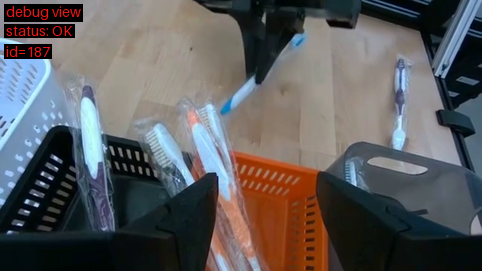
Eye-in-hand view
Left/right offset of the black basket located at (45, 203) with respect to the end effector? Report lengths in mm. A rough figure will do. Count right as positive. -160
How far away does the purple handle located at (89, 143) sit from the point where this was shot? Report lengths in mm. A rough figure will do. 175
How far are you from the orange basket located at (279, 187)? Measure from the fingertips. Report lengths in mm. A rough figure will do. 128
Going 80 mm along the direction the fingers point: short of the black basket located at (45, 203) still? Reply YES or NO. NO.
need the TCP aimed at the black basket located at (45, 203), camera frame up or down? down
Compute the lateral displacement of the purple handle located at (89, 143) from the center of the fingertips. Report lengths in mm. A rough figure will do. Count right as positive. -121
